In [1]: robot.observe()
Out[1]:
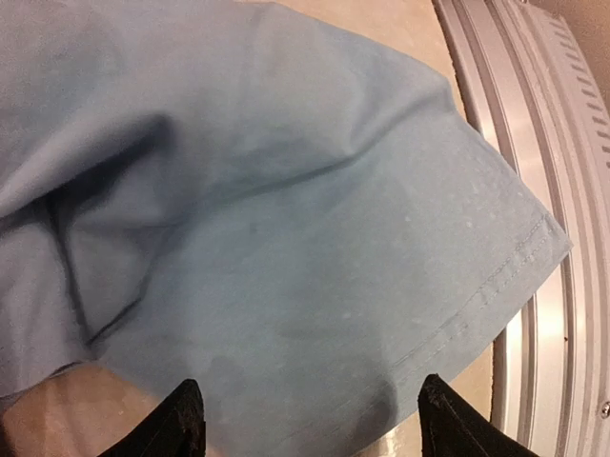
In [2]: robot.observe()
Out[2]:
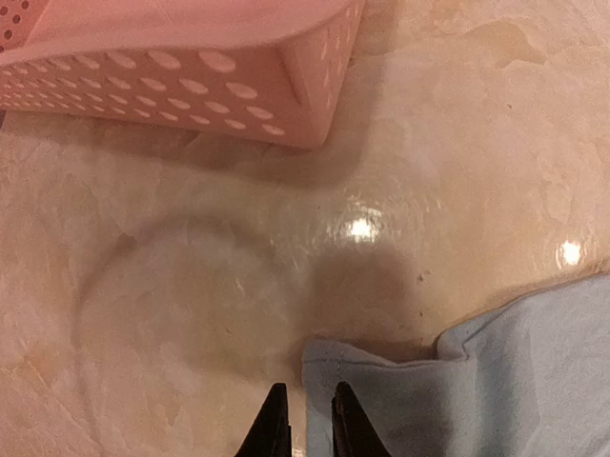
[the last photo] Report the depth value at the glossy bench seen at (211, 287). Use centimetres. 13.3 cm
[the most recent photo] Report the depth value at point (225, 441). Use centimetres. 12.5 cm
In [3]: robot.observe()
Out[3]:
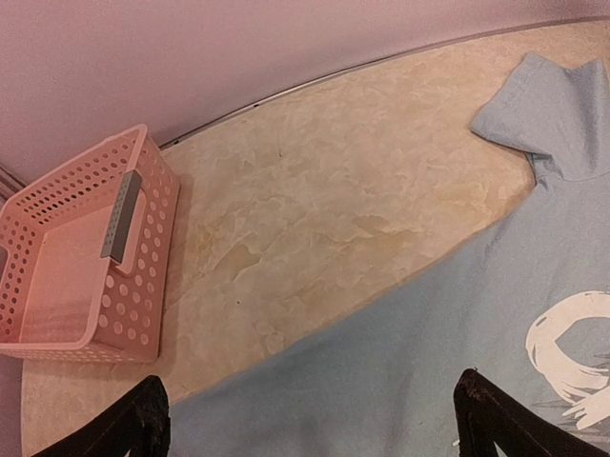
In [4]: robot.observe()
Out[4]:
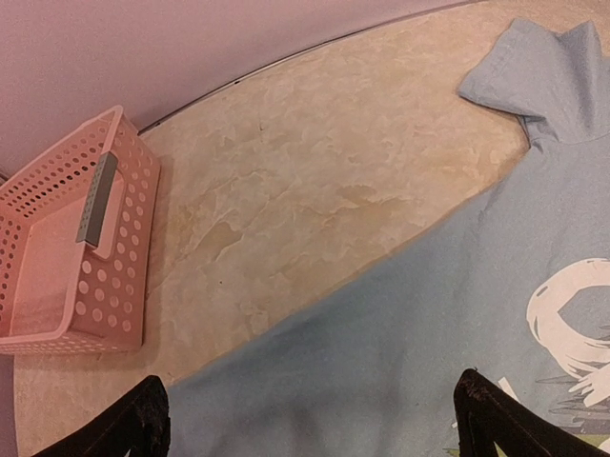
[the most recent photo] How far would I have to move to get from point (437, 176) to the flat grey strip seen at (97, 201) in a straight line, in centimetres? 24.1 cm
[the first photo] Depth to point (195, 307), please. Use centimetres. 11.7 cm
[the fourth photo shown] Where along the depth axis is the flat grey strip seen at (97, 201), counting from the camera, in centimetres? 20.7 cm
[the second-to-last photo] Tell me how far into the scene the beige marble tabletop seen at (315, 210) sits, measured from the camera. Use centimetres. 27.5 cm
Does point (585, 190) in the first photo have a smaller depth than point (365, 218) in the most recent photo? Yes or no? Yes
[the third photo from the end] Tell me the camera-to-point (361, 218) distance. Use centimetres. 12.7 cm
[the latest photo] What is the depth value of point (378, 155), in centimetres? 24.9 cm
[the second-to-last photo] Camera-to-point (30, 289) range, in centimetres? 35.1 cm
